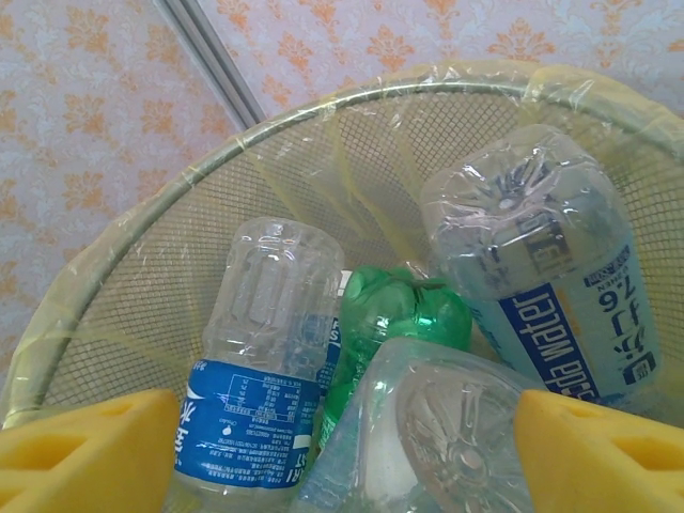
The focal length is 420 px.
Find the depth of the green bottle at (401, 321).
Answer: About 18.6 centimetres from the camera.
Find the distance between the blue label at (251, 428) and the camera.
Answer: The blue label at (251, 428) sits about 17.2 centimetres away.
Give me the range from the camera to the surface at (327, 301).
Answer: Looks like 20.0 centimetres.
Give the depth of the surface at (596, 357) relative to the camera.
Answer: It's 14.0 centimetres away.
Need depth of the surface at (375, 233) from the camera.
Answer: Depth: 28.0 centimetres.
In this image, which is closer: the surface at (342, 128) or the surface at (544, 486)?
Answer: The surface at (544, 486), I think.
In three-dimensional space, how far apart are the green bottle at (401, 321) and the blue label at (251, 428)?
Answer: ~7.7 centimetres
